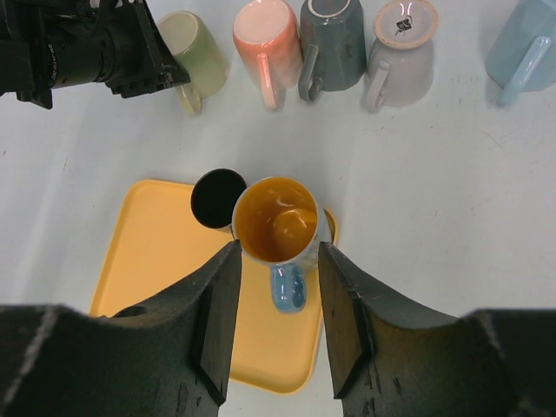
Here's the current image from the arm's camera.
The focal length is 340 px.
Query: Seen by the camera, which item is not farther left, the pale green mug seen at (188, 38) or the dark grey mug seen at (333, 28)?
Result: the dark grey mug
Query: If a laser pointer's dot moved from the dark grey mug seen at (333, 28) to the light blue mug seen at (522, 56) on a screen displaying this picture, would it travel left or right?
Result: right
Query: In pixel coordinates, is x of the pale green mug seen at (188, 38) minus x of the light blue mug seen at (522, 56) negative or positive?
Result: negative
